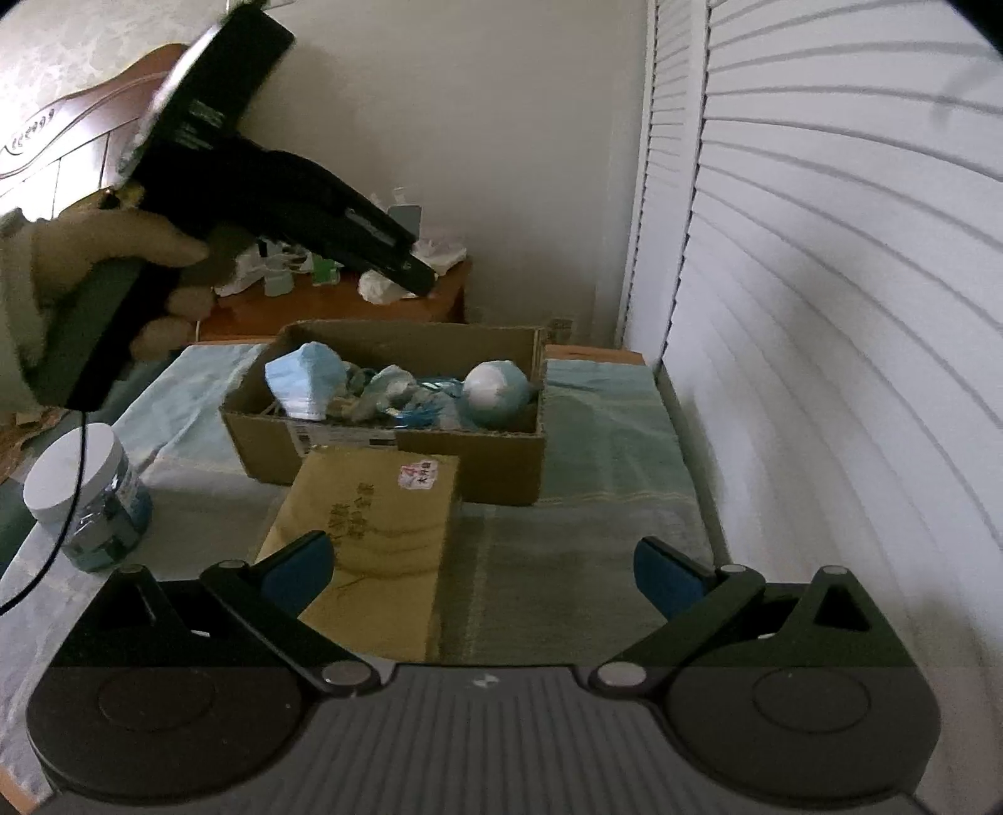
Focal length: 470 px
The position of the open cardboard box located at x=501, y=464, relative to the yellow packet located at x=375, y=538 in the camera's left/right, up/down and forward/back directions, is 2.5 inches to the right, 1.3 inches up and 2.8 inches forward.
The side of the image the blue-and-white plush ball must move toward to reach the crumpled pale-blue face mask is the left.
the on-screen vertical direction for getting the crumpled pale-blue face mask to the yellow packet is down
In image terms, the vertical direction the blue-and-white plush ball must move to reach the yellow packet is down.
